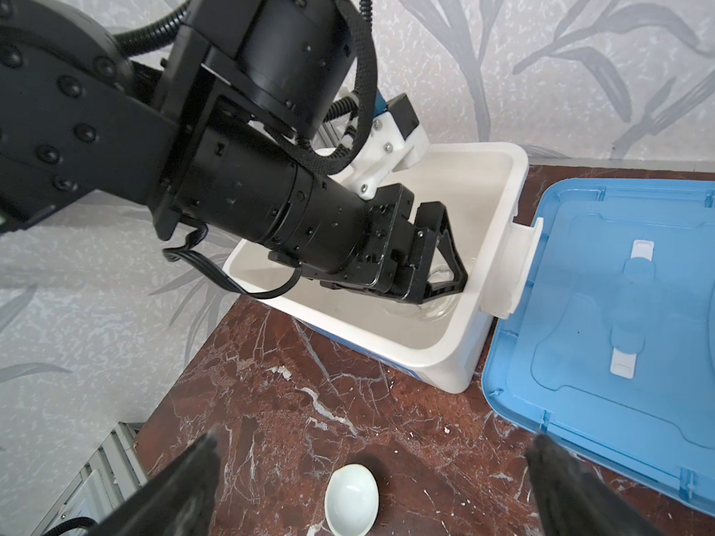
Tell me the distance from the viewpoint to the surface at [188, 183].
The camera is 14.9 cm from the surface at [188, 183].

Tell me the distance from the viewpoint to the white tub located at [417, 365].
The camera is 23.0 cm from the white tub located at [417, 365].

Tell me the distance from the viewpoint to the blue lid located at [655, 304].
The camera is 32.1 cm from the blue lid located at [655, 304].

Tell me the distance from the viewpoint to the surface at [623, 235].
The camera is 37.3 cm from the surface at [623, 235].

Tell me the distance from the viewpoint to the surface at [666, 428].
The camera is 26.7 cm from the surface at [666, 428].

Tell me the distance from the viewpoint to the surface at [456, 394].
The camera is 36.7 cm from the surface at [456, 394].

